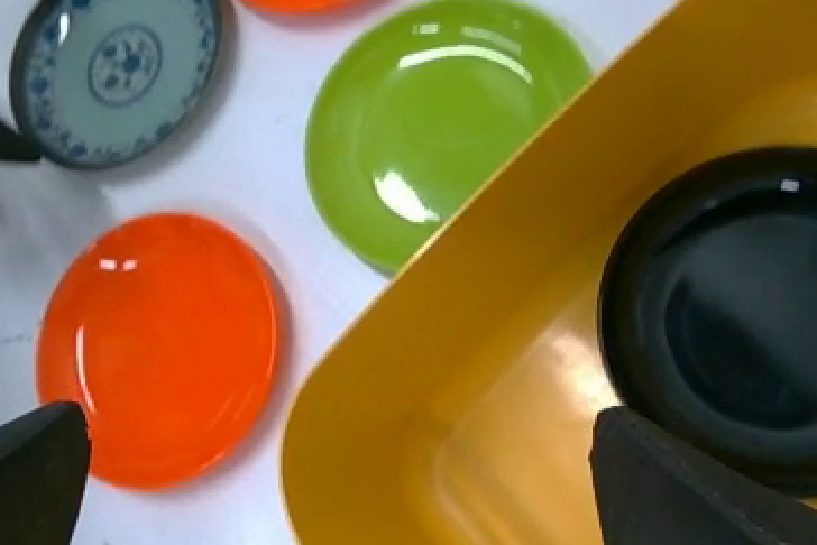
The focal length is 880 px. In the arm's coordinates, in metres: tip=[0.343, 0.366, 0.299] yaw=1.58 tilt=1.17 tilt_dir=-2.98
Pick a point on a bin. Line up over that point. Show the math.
Bin: at (530, 521)
Going straight down, the gripper lands at: (565, 505)
Gap right in the image ~ -0.016 m
Gap up in the image ~ -0.006 m
Image right, in the arm's axes = (cos(yaw), sin(yaw)) = (cos(1.58), sin(1.58)) = (-0.009, 1.000)
Image up, in the arm's axes = (-sin(yaw), cos(yaw)) = (-1.000, -0.009)
Move = gap right * image right + gap up * image up = -0.016 * (-0.009, 1.000) + (-0.006) * (-1.000, -0.009) = (0.006, -0.016) m
Goal = tip + move = (0.343, 0.366) + (0.006, -0.016) = (0.349, 0.350) m
Length of the move = sqrt(0.006**2 + (-0.016)**2) = 0.017 m
Lined up already (within 0.02 m)? 0.017 < 0.02, so yes
